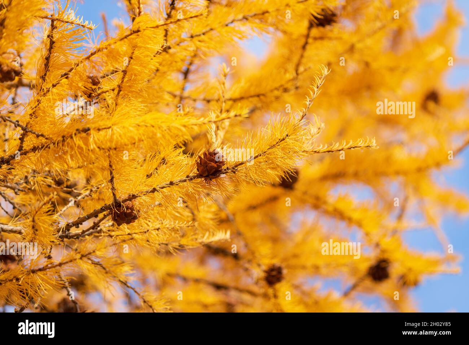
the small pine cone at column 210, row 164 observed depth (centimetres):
40
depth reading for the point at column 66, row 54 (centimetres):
44
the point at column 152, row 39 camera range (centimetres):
43
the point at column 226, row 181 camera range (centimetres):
43
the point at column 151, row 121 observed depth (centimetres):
38
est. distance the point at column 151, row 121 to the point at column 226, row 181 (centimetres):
9
